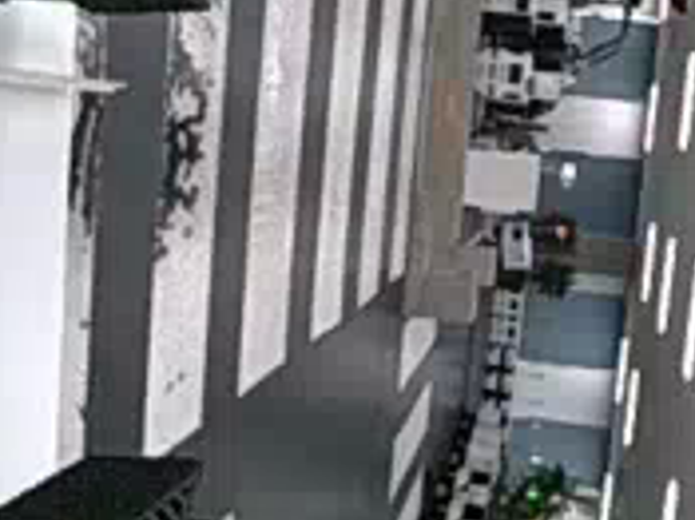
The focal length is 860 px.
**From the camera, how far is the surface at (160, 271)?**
2.64 metres

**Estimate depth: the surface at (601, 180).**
13.67 metres

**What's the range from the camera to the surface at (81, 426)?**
2.32 metres

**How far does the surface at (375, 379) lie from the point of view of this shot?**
5.97 metres

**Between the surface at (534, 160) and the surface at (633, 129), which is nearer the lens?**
The surface at (534, 160)

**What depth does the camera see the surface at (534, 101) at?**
9.99 metres

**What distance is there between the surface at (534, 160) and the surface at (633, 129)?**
5.43 metres

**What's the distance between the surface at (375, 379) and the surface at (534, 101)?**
5.24 metres

